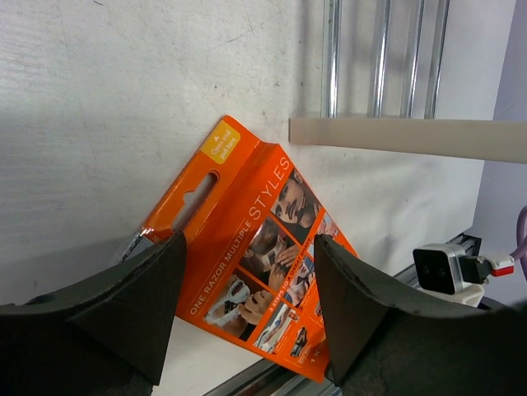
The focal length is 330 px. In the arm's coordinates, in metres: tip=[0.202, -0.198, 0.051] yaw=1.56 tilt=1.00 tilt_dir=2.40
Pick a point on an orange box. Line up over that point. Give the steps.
Orange box: at (249, 292)
Going straight down, the gripper lands at: (228, 231)
Error right in the image ≈ 0.012 m
Error up in the image ≈ -0.036 m
Image right, in the arm's axes = (cos(yaw), sin(yaw)) = (cos(1.56), sin(1.56)) = (0.011, 1.000)
Image up, in the arm's axes = (-sin(yaw), cos(yaw)) = (-1.000, 0.011)
Move = error right · image right + error up · image up = 0.012 · (0.011, 1.000) + (-0.036) · (-1.000, 0.011) = (0.036, 0.012) m
New position = tip + move = (0.202, -0.198) + (0.036, 0.012) = (0.238, -0.186) m
Distance to move = √(0.036² + 0.012²) = 0.038 m
Lined up already (within 0.02 m)? 0.038 ≥ 0.02, so no
